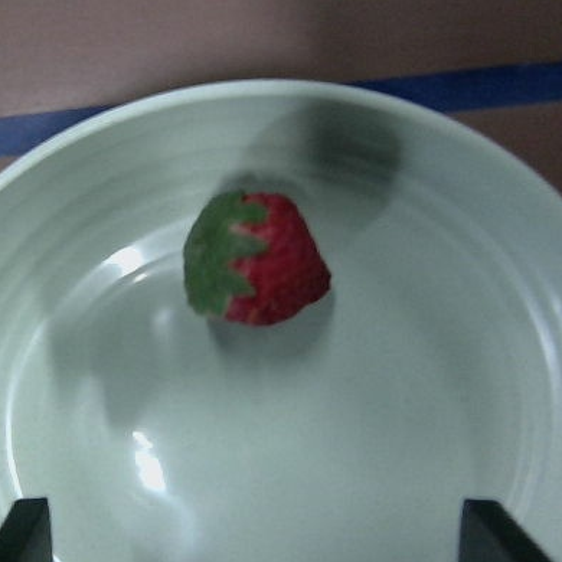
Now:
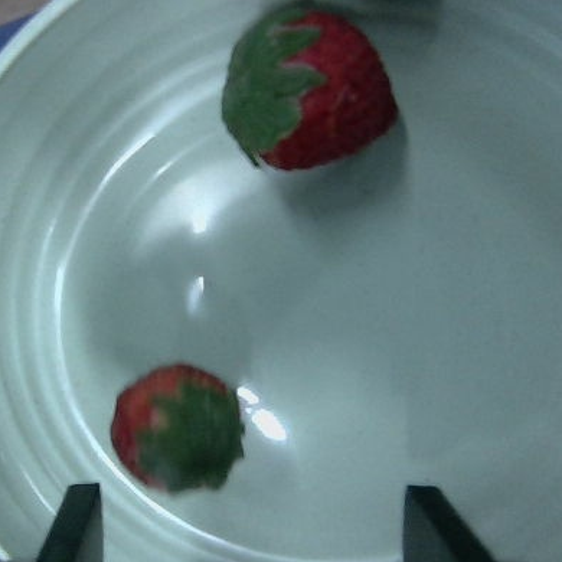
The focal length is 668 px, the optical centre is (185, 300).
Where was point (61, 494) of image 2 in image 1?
out of view
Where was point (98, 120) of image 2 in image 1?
[94, 219]
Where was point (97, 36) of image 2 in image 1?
[112, 154]
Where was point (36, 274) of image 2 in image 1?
[4, 340]
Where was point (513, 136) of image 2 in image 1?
[435, 304]
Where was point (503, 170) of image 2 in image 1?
[423, 329]
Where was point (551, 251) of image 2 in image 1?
[449, 402]
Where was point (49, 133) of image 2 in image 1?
[49, 222]
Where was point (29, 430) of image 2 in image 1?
out of view
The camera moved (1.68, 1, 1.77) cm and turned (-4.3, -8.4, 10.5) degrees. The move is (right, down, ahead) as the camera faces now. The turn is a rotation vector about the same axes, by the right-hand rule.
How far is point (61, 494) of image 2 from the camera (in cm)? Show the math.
In image 1: out of view, so can't triangulate
Estimated depth ≈ 18.2 cm
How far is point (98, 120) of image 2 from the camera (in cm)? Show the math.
In image 1: (94, 219)
Lens distortion: small
Without the rotation = (94, 219) rotated by (4.3, 8.4, -10.5) degrees = (174, 178)
Parallax in x = 174 - 98 = 76 px
Pixels from centre = 174 - 185 = -11 px
Depth = (focal length × move right - pixels from centre × move ahead) / parallax = (668 × 1.68 - (-11) × 1.77) / 76 = (1122.24 - (-19.47)) / 76 = 1141.71 / 76 = 15.0 cm
